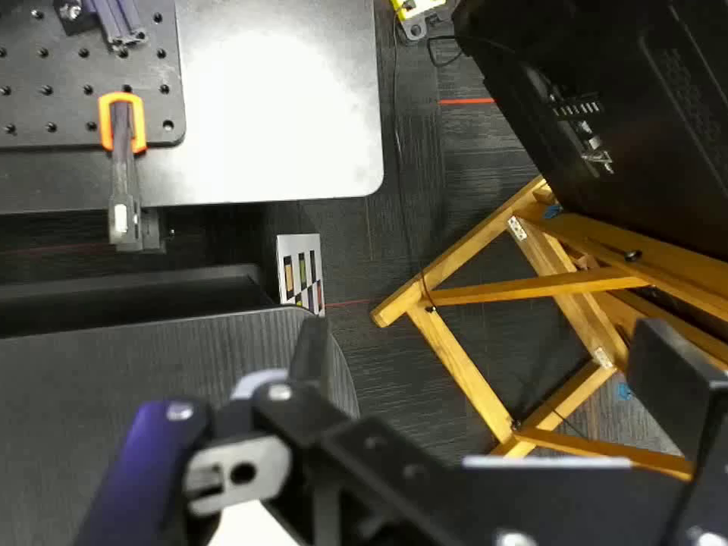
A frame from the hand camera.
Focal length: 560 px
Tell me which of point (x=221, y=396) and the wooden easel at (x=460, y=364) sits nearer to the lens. Point (x=221, y=396).
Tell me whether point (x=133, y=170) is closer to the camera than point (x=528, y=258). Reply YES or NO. YES.
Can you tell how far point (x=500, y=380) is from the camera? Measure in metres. 1.588m.
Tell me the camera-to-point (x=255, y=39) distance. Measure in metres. 0.437m.
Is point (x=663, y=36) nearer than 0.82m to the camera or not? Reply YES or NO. YES.
